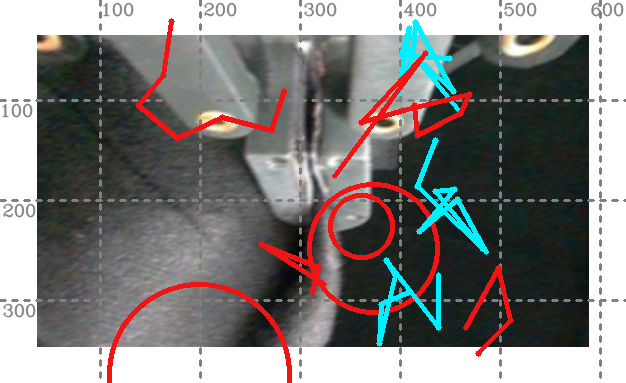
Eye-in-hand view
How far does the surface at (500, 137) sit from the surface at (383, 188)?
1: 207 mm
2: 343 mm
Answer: 2
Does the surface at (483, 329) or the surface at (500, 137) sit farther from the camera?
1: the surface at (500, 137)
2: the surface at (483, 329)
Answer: 1
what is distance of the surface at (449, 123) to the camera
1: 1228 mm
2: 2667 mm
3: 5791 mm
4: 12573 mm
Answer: 1
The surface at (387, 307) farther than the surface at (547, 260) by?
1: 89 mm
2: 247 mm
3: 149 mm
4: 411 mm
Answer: 3
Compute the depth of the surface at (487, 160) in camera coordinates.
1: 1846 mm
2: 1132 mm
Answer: 2
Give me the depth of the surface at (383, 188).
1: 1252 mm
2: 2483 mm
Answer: 1
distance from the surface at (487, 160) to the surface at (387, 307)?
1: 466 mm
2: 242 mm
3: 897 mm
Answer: 1
